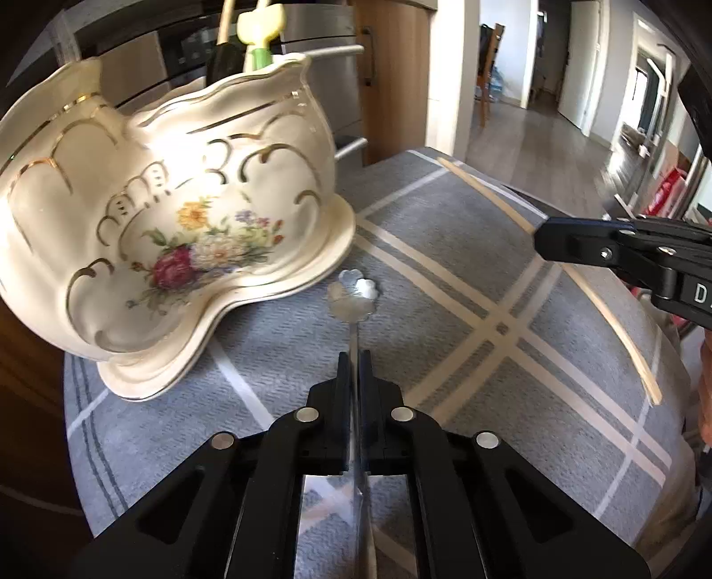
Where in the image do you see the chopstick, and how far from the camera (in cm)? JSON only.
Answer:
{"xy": [592, 294], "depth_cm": 14.0}

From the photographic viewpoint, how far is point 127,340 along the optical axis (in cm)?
7.9

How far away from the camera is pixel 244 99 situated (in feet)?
0.208

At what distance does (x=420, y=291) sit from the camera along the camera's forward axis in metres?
0.151

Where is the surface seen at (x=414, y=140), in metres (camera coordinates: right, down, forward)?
(0.202, -0.526, 0.821)

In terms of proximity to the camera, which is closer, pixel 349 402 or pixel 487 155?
pixel 349 402

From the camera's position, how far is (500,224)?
0.595 feet

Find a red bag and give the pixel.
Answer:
[668,192]

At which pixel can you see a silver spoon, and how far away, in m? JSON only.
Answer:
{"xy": [356, 297], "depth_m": 0.145}

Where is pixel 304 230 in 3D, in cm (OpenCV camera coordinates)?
(-2.2, -2.7, 11.3)

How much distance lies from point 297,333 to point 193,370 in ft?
0.207

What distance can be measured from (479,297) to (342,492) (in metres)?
0.123

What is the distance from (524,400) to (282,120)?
15.8 centimetres

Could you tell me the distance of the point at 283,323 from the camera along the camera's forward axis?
0.143 meters

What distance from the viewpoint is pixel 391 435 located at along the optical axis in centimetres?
7.3

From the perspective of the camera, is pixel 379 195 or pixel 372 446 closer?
pixel 372 446

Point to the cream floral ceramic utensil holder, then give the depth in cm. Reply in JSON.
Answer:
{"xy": [178, 223], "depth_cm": 7.8}

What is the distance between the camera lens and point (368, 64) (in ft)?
1.443

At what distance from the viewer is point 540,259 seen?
0.160m

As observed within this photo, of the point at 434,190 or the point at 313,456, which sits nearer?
the point at 313,456

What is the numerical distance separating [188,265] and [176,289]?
1.3 centimetres
